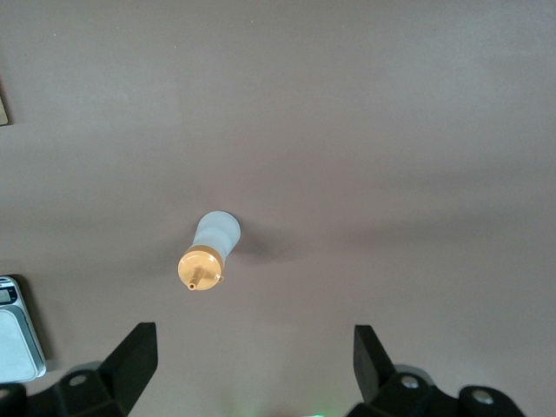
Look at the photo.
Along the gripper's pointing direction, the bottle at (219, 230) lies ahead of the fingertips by 33.1cm.
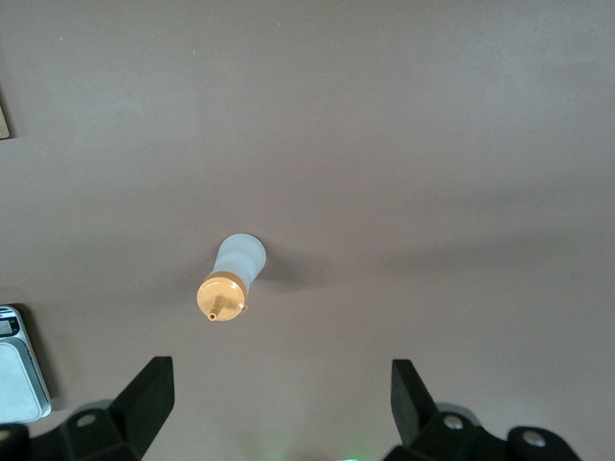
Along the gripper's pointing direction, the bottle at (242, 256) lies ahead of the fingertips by 32.6cm.
